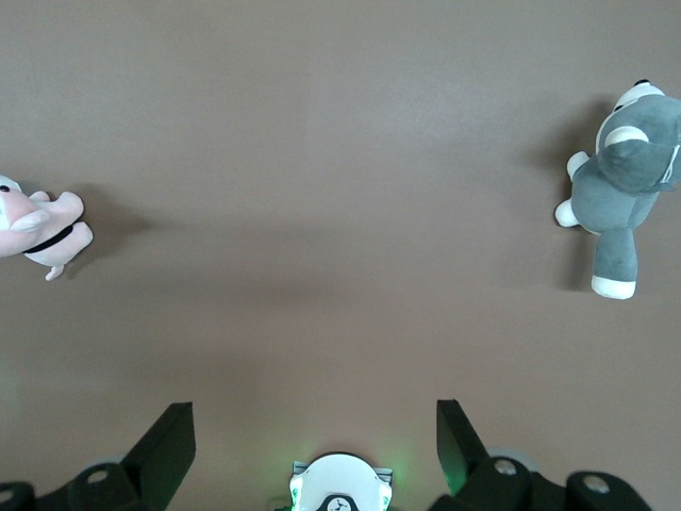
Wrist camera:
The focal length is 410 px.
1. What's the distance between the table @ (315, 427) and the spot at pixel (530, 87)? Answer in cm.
I get 66.0 cm.
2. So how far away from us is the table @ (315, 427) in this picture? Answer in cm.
Depth: 74.5 cm.
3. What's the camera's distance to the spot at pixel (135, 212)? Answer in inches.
Somewhere near 26.3 in.
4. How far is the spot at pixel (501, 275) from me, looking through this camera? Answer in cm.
The camera is 66.3 cm from the spot at pixel (501, 275).
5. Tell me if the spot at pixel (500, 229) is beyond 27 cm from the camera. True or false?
true
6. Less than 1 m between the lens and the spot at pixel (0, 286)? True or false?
true
